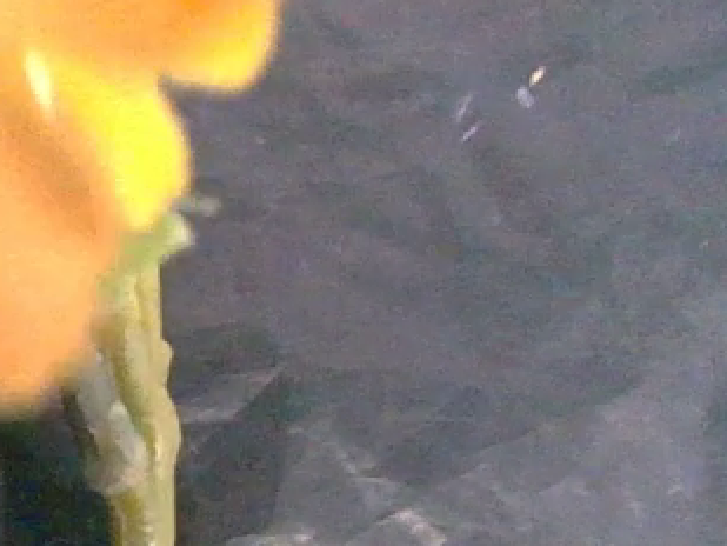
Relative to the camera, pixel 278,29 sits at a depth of 4.9 in.
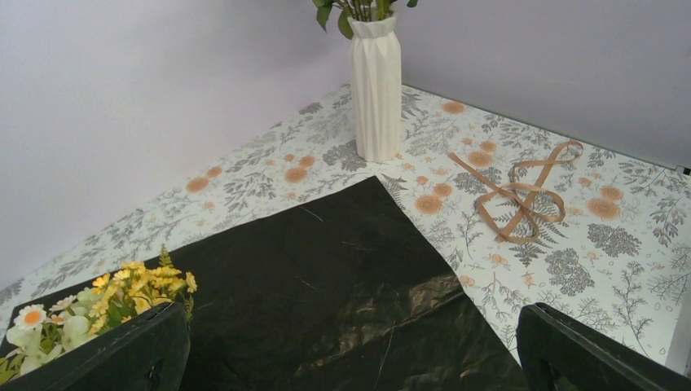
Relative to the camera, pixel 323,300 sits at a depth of 17.5 in.
